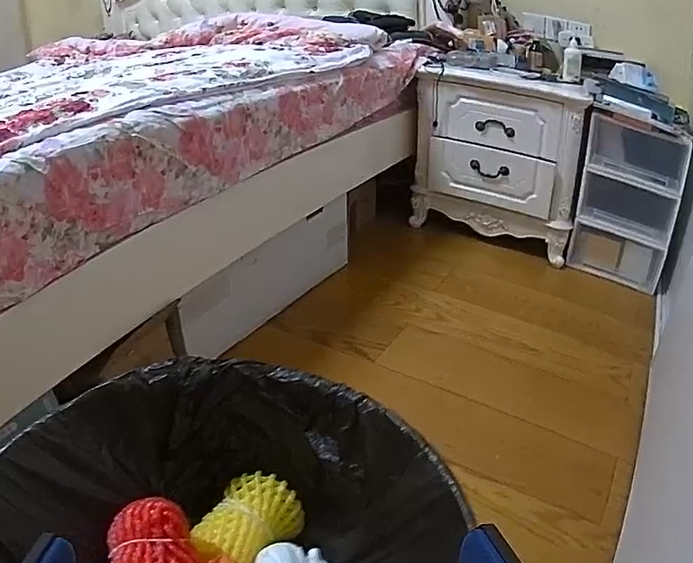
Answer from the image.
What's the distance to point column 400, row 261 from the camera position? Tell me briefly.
Maybe 164.1 cm.

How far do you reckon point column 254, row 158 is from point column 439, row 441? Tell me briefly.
Just about 66.7 cm.

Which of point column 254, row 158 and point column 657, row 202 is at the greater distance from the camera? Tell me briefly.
Probably point column 657, row 202.

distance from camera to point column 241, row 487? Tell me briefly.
Roughly 31.3 cm.

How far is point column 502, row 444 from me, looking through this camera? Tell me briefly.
Roughly 101.5 cm from the viewpoint.

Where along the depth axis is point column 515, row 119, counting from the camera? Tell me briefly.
Around 153.3 cm.

